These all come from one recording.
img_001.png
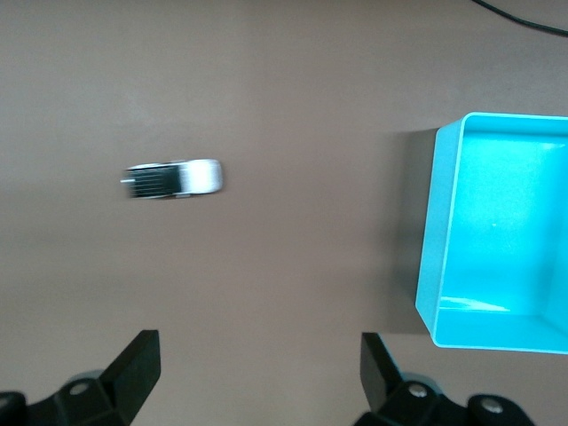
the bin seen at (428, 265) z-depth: 20.0 inches
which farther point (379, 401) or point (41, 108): Point (41, 108)
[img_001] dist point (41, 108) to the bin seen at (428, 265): 25.5 inches
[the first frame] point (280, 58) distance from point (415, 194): 11.8 inches
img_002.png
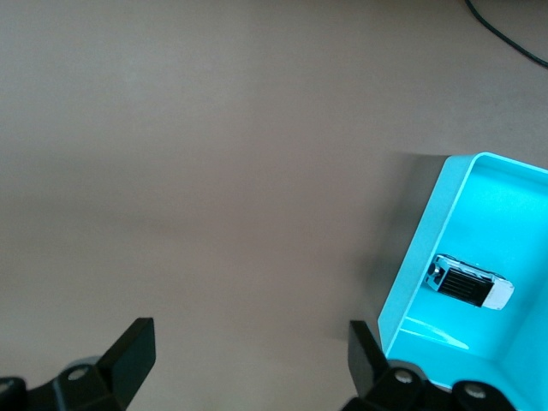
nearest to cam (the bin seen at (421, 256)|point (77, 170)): The bin seen at (421, 256)
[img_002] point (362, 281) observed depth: 21.6 inches
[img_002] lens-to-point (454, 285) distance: 18.8 inches
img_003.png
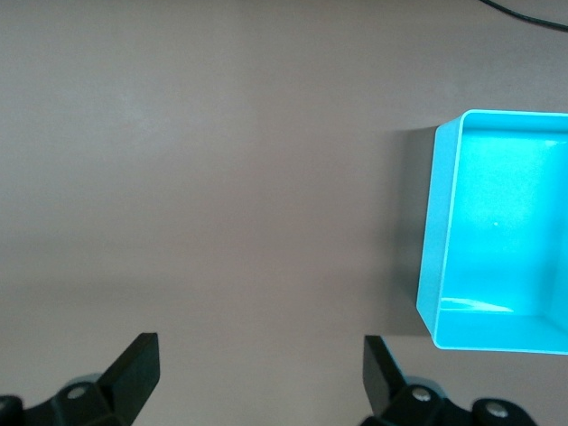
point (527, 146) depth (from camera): 20.6 inches
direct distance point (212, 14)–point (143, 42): 4.5 inches
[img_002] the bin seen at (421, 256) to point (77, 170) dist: 22.1 inches
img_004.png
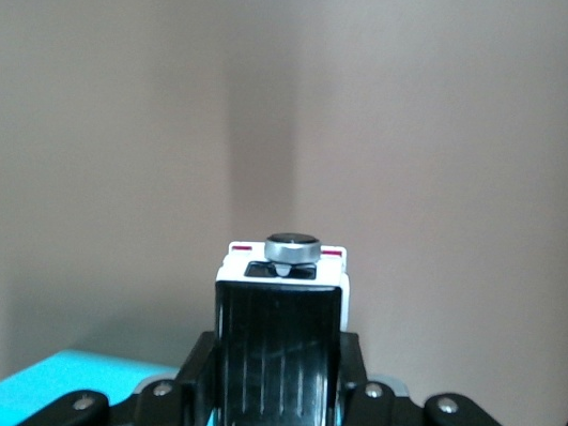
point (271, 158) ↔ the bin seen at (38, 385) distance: 10.1 inches
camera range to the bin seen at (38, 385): 12.9 inches
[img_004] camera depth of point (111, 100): 15.1 inches
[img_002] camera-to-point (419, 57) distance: 18.6 inches
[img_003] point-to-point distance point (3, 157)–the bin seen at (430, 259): 26.8 inches
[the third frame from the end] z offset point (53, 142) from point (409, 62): 3.2 inches
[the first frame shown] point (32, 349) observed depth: 23.7 inches
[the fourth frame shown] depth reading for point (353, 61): 13.8 inches
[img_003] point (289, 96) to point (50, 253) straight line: 18.4 inches
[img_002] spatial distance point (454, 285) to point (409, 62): 13.0 inches
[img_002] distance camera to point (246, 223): 21.7 inches
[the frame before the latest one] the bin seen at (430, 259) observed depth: 19.8 inches
